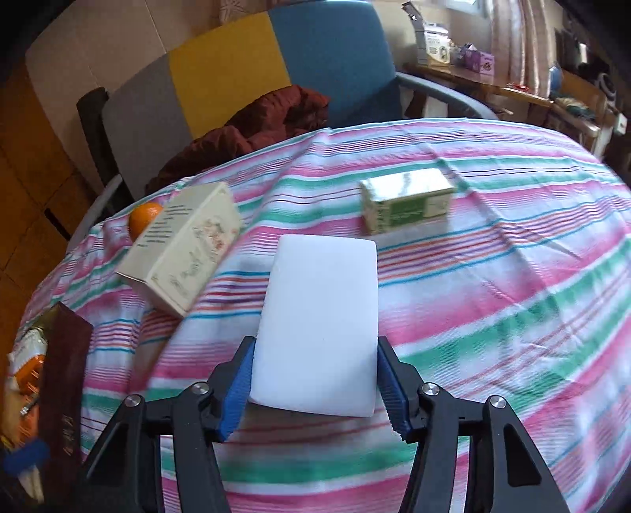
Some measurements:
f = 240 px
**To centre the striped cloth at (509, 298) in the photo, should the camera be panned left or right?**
right

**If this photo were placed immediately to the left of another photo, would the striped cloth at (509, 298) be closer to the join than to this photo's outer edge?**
yes

